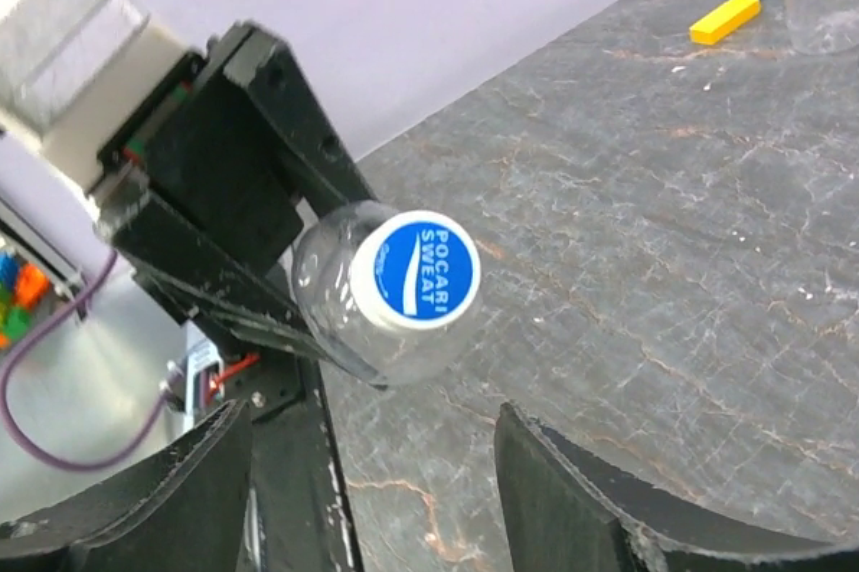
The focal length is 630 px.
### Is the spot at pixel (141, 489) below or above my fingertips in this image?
Below

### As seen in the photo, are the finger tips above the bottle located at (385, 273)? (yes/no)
No

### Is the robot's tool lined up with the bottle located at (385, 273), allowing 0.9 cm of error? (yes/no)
No

